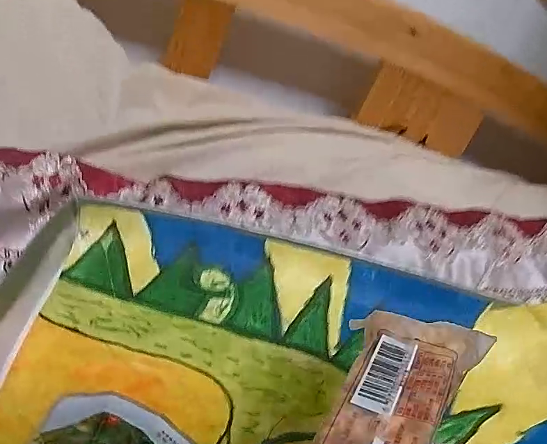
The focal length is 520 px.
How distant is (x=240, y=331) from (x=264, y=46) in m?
0.277

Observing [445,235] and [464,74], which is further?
[464,74]

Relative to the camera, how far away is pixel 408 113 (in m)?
0.473

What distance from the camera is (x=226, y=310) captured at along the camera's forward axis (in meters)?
0.285

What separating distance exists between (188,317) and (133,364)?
4.4 centimetres

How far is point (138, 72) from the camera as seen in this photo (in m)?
0.392

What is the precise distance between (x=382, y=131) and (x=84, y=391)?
0.330 meters

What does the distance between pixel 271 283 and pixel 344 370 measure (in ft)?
0.220

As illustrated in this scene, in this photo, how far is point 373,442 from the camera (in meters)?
0.136

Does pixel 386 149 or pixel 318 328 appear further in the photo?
pixel 386 149

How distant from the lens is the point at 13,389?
21.0 centimetres

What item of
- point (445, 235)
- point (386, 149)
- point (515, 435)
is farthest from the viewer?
point (386, 149)

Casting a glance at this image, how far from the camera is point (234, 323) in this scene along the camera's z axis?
27.9cm

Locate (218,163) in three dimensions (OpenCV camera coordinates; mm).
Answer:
(-39, -42, 361)

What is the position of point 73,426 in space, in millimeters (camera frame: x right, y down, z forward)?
(-87, 80, 193)

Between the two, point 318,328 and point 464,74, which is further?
point 464,74

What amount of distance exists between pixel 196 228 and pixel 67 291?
0.084 metres

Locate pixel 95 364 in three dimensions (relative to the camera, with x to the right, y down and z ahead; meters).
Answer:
(-0.088, 0.065, 0.235)

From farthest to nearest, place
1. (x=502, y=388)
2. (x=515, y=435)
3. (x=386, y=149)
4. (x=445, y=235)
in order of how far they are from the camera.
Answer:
(x=386, y=149) → (x=445, y=235) → (x=502, y=388) → (x=515, y=435)

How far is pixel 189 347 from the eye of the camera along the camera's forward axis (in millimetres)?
258

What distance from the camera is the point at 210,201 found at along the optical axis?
0.342m

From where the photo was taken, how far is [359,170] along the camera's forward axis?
390mm
